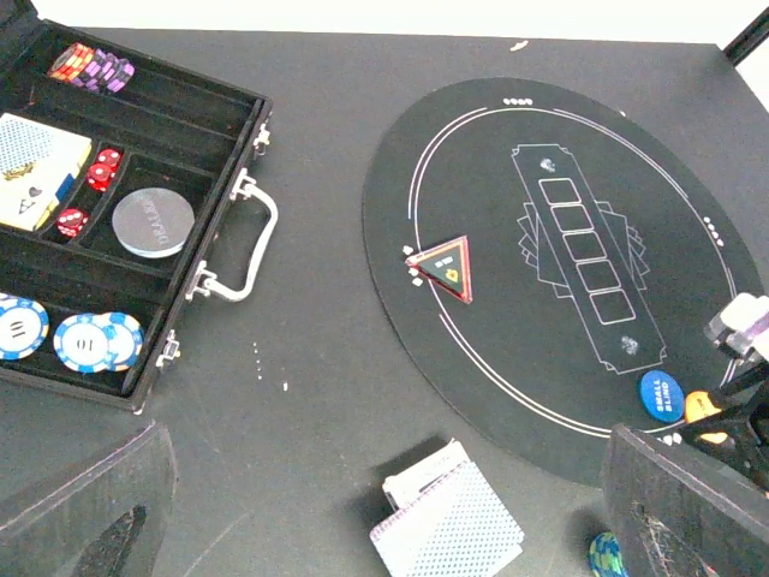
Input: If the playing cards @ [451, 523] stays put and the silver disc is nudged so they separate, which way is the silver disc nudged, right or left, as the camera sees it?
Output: Left.
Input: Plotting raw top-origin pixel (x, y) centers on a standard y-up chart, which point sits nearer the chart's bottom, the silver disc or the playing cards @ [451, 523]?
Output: The silver disc.
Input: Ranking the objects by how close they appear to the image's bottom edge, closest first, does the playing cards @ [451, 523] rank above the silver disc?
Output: Yes.
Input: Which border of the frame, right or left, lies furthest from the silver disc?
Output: Right.
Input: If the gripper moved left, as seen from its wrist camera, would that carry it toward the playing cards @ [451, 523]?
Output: No.
